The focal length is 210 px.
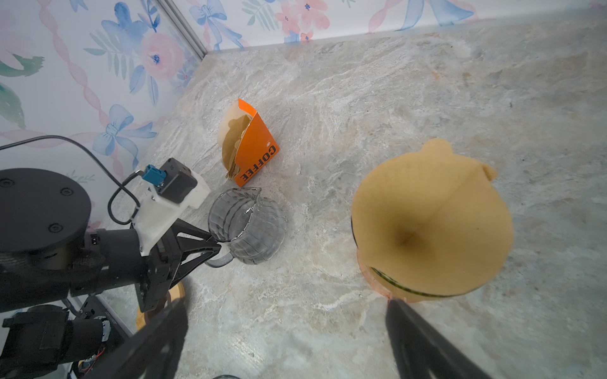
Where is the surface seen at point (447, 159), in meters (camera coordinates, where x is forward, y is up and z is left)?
(0.156, 0.021, -0.118)

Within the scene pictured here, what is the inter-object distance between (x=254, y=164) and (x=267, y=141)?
0.05 m

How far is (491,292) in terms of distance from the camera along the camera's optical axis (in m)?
0.24

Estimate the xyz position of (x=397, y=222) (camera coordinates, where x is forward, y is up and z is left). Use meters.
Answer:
(0.198, -0.029, -0.102)

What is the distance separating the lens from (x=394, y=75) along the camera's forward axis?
409 millimetres

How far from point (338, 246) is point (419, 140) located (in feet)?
0.68

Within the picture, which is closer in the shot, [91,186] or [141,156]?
[91,186]

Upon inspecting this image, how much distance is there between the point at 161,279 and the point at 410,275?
9.06 inches

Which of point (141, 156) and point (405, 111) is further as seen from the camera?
point (141, 156)

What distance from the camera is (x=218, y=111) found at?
58.5 centimetres

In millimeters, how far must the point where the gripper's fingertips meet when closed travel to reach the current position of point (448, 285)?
109

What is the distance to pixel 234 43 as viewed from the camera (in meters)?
0.70

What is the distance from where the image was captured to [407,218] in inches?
7.75

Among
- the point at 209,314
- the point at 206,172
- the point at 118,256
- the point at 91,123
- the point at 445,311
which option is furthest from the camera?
the point at 91,123

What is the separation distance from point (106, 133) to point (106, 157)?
0.214ft

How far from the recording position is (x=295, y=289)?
1.064ft

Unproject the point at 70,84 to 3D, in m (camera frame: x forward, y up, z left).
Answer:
(0.533, 0.248, 0.545)

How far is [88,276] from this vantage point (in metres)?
0.19

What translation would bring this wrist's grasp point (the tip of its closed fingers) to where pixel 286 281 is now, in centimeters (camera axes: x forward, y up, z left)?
(24.0, -8.5, 0.1)

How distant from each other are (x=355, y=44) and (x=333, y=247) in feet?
1.42

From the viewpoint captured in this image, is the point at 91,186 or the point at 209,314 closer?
the point at 209,314

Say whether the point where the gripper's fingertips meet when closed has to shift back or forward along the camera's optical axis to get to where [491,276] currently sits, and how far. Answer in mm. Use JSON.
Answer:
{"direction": "forward", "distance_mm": 33}

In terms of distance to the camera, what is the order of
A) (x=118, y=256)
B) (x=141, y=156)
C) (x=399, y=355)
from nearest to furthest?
(x=399, y=355), (x=118, y=256), (x=141, y=156)

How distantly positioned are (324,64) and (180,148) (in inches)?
16.75

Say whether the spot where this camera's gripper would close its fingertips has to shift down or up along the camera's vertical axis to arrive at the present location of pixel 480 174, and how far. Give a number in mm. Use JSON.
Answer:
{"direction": "up", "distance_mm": 60}

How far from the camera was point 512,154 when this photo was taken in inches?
11.27

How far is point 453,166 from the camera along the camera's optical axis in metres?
0.15
